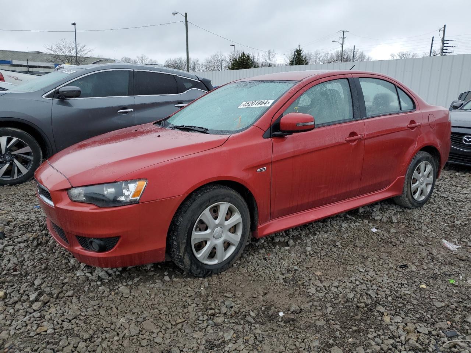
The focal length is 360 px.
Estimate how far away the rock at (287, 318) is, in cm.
243.0
